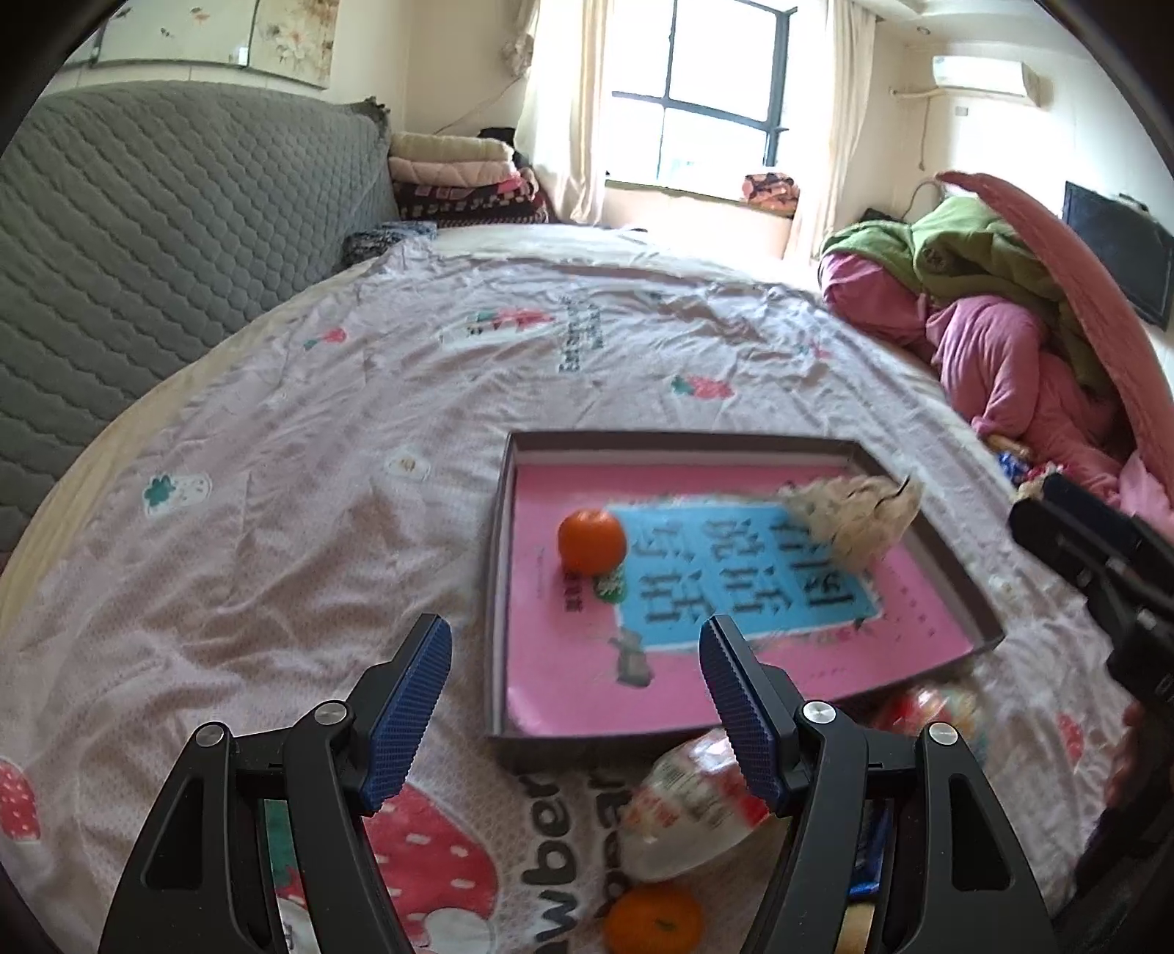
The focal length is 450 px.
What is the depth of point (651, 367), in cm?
48.7
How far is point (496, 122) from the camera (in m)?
1.841
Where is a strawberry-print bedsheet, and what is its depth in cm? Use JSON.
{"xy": [312, 505], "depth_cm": 27.0}
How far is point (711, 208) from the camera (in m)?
2.338
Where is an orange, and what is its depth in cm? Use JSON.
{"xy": [593, 544], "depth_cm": 24.3}
